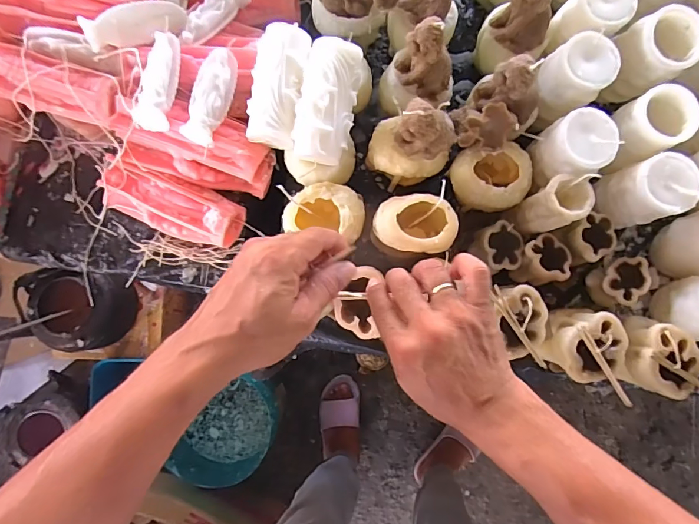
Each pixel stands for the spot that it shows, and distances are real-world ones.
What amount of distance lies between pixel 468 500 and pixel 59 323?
1087 millimetres

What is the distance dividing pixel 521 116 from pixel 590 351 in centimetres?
24.3

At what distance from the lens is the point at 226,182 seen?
48.0cm

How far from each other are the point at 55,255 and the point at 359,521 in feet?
3.25

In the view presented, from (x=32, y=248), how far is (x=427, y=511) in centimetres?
84.4

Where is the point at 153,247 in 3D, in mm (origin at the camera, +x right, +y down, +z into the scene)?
(-226, -17, 488)

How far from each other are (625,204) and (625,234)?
3.94 inches

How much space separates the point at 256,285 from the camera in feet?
0.95

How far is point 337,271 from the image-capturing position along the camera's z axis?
32.9 centimetres

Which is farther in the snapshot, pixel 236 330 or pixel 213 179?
pixel 213 179

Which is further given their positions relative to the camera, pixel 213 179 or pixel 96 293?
pixel 96 293

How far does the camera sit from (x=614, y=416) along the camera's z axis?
1121 millimetres

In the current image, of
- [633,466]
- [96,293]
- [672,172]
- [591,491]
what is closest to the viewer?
[591,491]

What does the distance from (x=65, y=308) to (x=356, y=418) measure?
28.38 inches

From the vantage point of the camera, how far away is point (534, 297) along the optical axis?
0.42m

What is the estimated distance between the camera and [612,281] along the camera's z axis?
438mm

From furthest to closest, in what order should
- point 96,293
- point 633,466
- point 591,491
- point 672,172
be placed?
point 633,466
point 96,293
point 672,172
point 591,491

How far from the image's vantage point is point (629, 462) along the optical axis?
110.4 centimetres

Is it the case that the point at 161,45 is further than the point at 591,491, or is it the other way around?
the point at 161,45

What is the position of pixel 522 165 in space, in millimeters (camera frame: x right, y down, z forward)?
(177, -99, 434)

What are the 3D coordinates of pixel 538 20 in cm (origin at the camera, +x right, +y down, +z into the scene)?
(19.2, -24.5, 42.9)

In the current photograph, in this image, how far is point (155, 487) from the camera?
0.83 m

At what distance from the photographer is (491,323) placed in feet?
1.05
